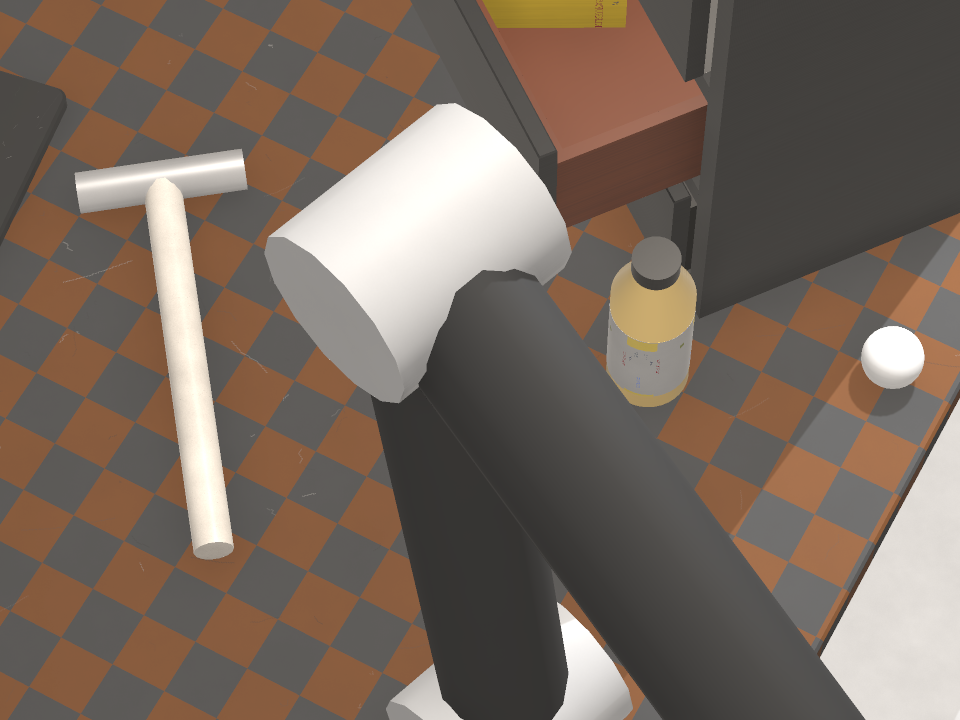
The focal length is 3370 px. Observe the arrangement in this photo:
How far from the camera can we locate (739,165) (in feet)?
6.604

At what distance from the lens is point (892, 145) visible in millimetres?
2079

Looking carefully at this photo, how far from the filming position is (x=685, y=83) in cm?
209.0

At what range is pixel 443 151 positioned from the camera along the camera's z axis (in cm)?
151.7

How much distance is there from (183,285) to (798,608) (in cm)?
44.3

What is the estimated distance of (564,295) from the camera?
2179 mm

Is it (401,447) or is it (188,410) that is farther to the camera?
(188,410)

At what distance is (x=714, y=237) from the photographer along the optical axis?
2.080 meters

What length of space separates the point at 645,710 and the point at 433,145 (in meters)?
0.621

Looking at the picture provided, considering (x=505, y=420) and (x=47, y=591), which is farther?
(x=47, y=591)

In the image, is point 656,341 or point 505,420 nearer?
point 505,420

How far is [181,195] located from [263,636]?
1.018 ft

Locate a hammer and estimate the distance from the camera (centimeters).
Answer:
(180, 315), 214.5 centimeters

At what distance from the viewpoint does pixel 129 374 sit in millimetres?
2154

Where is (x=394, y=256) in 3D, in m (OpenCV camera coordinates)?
(-0.038, -0.046, 1.494)

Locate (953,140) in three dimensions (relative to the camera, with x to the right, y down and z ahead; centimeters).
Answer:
(29.7, -13.8, 211.0)

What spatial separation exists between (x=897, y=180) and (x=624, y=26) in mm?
198

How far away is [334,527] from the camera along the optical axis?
6.901 feet
